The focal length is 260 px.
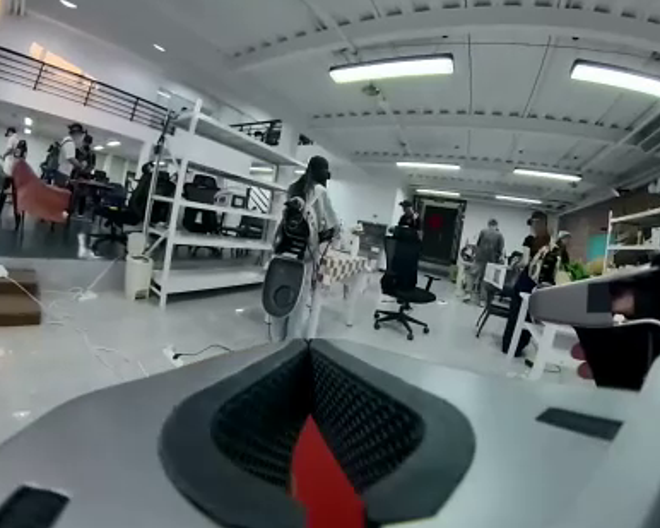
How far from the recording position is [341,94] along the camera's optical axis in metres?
2.985

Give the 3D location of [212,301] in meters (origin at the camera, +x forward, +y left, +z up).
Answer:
(2.493, 1.183, -0.411)

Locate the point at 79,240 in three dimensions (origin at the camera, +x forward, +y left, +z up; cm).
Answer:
(217.3, 284.8, 16.1)

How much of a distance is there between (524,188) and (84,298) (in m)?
6.770

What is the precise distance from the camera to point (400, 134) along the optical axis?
155.98 inches

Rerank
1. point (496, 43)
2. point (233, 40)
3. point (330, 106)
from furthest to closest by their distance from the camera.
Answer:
point (330, 106)
point (233, 40)
point (496, 43)

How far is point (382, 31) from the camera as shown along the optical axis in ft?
5.004

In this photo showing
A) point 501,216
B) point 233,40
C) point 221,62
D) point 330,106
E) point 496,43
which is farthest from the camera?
point 501,216

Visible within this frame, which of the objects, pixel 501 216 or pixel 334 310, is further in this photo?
pixel 501 216

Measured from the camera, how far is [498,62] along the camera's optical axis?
175.5cm

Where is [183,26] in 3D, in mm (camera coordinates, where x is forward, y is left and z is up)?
(1667, 1449, 2362)

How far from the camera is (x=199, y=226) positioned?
295.2 centimetres

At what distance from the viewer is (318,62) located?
89.83 inches

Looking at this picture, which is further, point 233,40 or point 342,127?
point 342,127

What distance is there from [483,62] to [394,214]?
11.191 feet

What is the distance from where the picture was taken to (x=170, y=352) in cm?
145.2

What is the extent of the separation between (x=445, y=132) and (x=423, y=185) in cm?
156.6

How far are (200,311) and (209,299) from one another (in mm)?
335

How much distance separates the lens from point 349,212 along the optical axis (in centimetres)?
554.8

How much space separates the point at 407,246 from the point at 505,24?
2.312 m

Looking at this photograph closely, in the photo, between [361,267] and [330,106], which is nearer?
[361,267]

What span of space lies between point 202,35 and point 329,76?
5.002 ft

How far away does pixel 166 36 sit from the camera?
1.631 m
